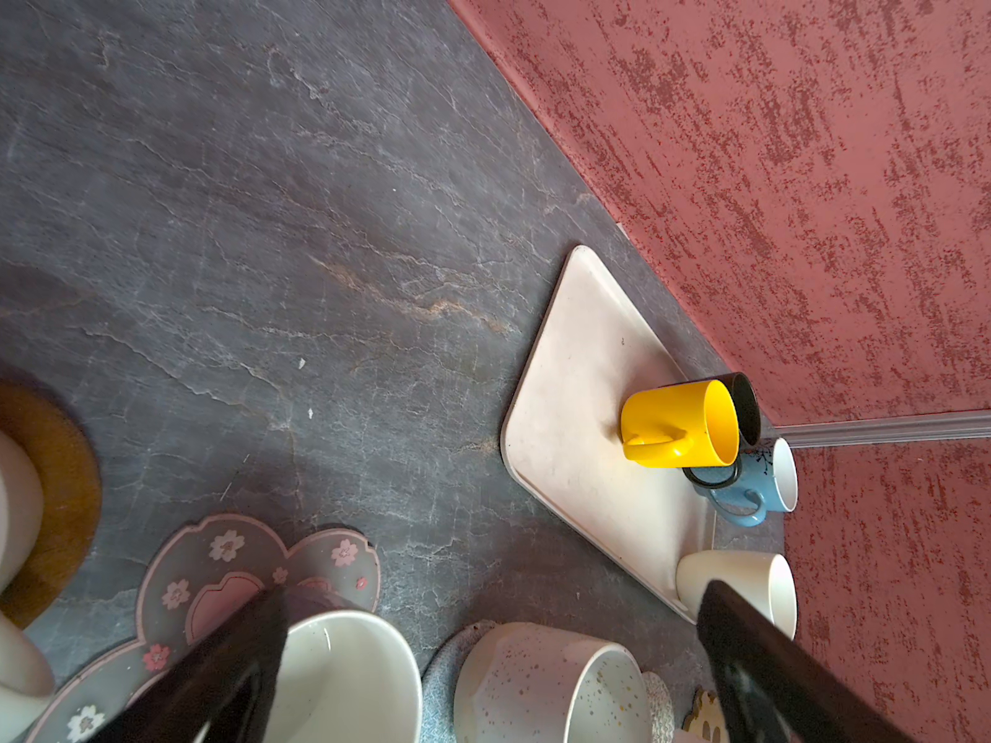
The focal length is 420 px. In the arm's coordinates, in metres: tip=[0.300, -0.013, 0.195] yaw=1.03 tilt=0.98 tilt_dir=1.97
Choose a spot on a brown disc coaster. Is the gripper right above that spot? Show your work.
Brown disc coaster: pixel (65, 475)
Going straight down, the gripper lands at: (265, 543)
Error right in the image: about -0.083 m
Error up in the image: about 0.032 m
Image right, in the arm's axes = (cos(yaw), sin(yaw)) = (cos(1.03), sin(1.03)) = (0.515, 0.857)
Image up, in the arm's axes = (-sin(yaw), cos(yaw)) = (-0.857, 0.515)
Move = error right * image right + error up * image up = -0.083 * (0.515, 0.857) + 0.032 * (-0.857, 0.515) = (-0.070, -0.055) m
New position = tip + move = (0.300, -0.013) + (-0.070, -0.055) = (0.230, -0.068) m
Length of the move = sqrt((-0.070)^2 + (-0.055)^2) = 0.089 m
Lined up (within 0.02 m)? 0.089 >= 0.02, so no
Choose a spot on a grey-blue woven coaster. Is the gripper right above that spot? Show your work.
Grey-blue woven coaster: pixel (441, 669)
Going straight down, the gripper lands at: (265, 543)
Error right in the image: about 0.116 m
Error up in the image: about -0.082 m
Image right, in the arm's axes = (cos(yaw), sin(yaw)) = (cos(1.03), sin(1.03)) = (0.515, 0.857)
Image up, in the arm's axes = (-sin(yaw), cos(yaw)) = (-0.857, 0.515)
Move = error right * image right + error up * image up = 0.116 * (0.515, 0.857) + (-0.082) * (-0.857, 0.515) = (0.130, 0.057) m
New position = tip + move = (0.300, -0.013) + (0.130, 0.057) = (0.430, 0.044) m
Length of the move = sqrt(0.130^2 + 0.057^2) = 0.142 m
Lined up (within 0.02 m)? 0.142 >= 0.02, so no
